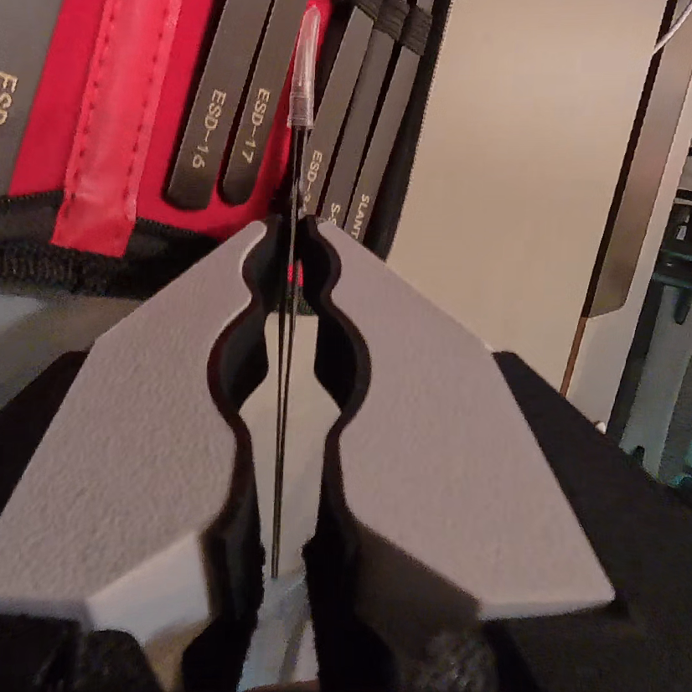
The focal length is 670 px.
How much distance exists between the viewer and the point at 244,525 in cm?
7.5

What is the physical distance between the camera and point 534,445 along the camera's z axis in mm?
84

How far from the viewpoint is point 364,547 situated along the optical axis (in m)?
0.072

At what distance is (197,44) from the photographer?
0.405 ft

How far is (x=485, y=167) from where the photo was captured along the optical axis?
25.5 cm

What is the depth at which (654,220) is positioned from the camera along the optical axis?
51.5 centimetres

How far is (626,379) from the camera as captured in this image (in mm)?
1469

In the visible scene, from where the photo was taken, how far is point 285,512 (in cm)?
21.5

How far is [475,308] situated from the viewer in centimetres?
29.0
